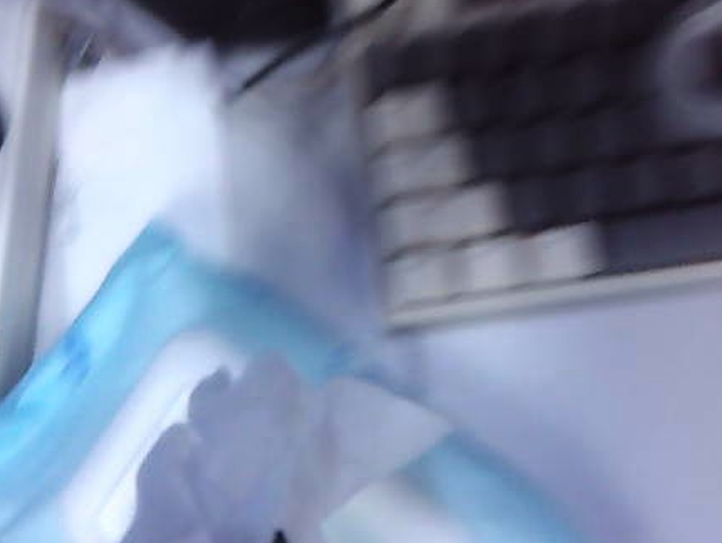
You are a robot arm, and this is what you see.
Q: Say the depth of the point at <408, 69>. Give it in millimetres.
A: 279 mm from the camera.
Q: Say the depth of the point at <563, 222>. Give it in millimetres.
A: It's roughly 271 mm from the lens.
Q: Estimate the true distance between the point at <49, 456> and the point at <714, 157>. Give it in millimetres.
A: Around 251 mm.
